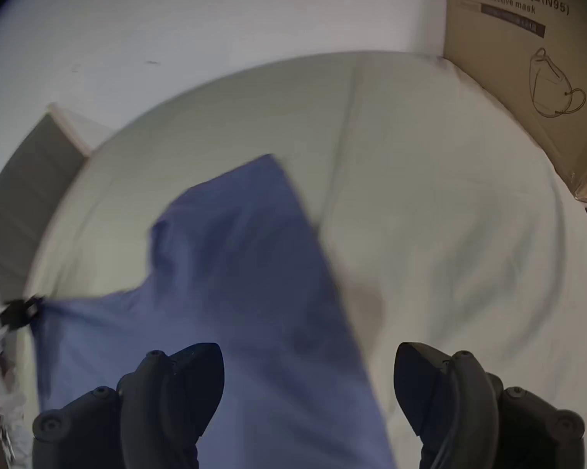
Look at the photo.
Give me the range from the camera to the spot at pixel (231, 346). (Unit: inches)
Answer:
Looks like 5.9 inches.
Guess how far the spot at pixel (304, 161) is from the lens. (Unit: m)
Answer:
Roughly 0.238 metres from the viewpoint.
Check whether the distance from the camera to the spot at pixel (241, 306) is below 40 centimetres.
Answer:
yes
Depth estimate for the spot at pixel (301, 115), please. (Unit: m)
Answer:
Maybe 0.299 metres.
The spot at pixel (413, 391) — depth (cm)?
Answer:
About 6.7 centimetres.
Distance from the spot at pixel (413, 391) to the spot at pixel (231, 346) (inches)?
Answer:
Somewhere around 5.1 inches.
